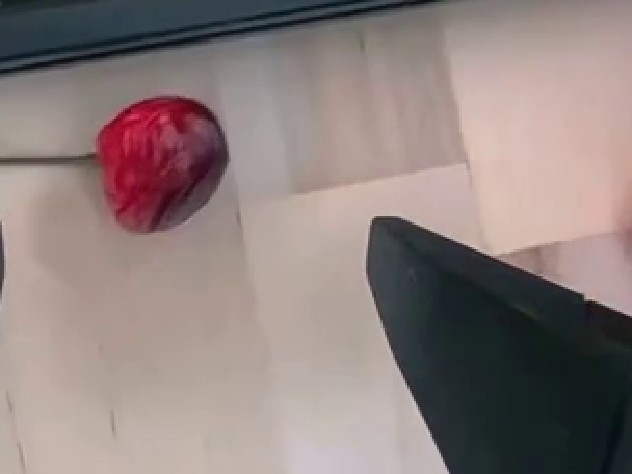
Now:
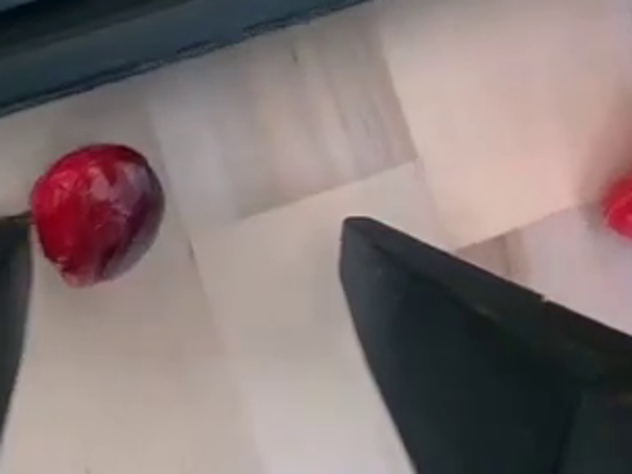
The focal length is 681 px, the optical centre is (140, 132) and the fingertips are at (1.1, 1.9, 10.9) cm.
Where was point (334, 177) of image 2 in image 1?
[385, 166]
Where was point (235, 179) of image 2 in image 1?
[293, 151]
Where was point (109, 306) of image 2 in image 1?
[159, 256]
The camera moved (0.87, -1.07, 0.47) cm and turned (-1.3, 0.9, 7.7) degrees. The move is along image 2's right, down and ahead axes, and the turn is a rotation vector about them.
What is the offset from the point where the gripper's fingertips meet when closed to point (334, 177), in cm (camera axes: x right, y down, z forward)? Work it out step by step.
Same point in image 1: (385, 166)
Lens distortion: small
Corrected for the turn = (385, 166) rotated by (1.3, -0.9, -7.7) degrees = (374, 118)
Disparity in y = 118 - 177 = -59 px
Pixels from centre = 118 - 132 = -14 px
Depth = (focal length * move down - pixels from centre * move ahead) / disparity = (681 * (-1.07) - (-14) * 0.47) / (-59) = (-728.67 - (-6.58)) / (-59) = -722.09 / (-59) = 12.2 cm
Right of the camera = (x - centre x) * depth / focal length = (334 - 140) * 12.2 / 681 = 3.5 cm
Down from the camera = (y - centre y) * depth / focal length = (177 - 132) * 12.2 / 681 = 0.8 cm
From the fingertips = (right, down, depth) - fingertips = (3.5, 0.8, 12.2) - (1.1, 1.9, 10.9) = (2.4, -1.1, 1.3) cm
Between the fingers? no
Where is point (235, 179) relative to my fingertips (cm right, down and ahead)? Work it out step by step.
Same point in image 1: (293, 151)
Lens distortion: small
Corrected for the turn = (293, 151) rotated by (1.3, -0.9, -7.7) degrees = (282, 116)
Disparity in y = 116 - 179 = -63 px
Pixels from centre = 116 - 132 = -16 px
Depth = (focal length * move down - pixels from centre * move ahead) / disparity = (681 * (-1.07) - (-16) * 0.47) / (-63) = (-728.67 - (-7.52)) / (-63) = -721.15 / (-63) = 11.4 cm
Right of the camera = (x - centre x) * depth / focal length = (235 - 140) * 11.4 / 681 = 1.6 cm
Down from the camera = (y - centre y) * depth / focal length = (179 - 132) * 11.4 / 681 = 0.8 cm
From the fingertips = (right, down, depth) - fingertips = (1.6, 0.8, 11.4) - (1.1, 1.9, 10.9) = (0.5, -1.1, 0.5) cm
Between the fingers? maybe
